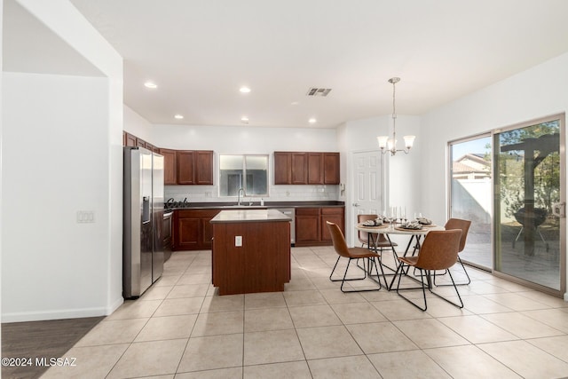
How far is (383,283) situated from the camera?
149 inches

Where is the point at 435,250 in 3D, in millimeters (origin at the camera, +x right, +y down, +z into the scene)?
(1597, 646, 2965)

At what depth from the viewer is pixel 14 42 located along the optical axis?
222cm

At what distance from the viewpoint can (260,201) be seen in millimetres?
6559

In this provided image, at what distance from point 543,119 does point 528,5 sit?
170 cm

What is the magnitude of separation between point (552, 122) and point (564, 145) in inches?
13.5

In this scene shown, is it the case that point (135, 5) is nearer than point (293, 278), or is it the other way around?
point (135, 5)

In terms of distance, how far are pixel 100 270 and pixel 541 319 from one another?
437 centimetres

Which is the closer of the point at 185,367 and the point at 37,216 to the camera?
the point at 185,367

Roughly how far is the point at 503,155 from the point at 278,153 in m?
4.06

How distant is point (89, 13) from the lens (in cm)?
243

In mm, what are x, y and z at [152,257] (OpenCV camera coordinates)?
(-1726, 895, 3680)

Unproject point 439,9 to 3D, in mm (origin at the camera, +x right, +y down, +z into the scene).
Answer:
(1325, -1532, 2389)

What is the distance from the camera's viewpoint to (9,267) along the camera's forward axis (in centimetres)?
268

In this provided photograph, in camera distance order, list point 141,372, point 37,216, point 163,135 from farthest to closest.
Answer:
point 163,135, point 37,216, point 141,372

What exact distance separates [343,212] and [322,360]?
14.4 ft

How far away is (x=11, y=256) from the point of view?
2.69 m

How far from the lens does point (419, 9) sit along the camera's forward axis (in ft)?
7.82

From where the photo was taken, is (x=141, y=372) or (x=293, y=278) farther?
(x=293, y=278)

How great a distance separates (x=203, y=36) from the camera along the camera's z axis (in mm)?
2795

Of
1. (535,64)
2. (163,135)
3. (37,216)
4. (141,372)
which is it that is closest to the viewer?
(141,372)

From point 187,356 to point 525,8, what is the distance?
3990 mm

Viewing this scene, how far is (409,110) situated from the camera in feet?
17.6
